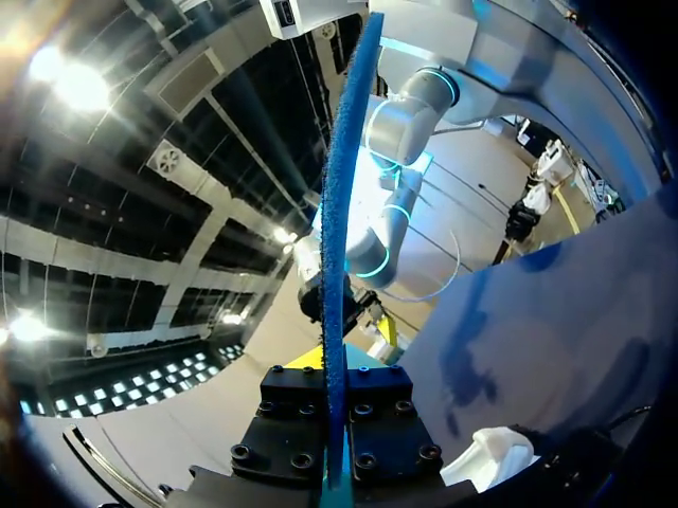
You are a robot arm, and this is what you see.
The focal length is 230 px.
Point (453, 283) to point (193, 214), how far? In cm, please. 470.4 cm
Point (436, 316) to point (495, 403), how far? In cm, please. 61.6 cm
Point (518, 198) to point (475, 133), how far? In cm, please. 91.5 cm
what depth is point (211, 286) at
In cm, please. 525.6 cm
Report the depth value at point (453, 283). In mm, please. 916 mm
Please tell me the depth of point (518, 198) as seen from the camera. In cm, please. 187.1 cm
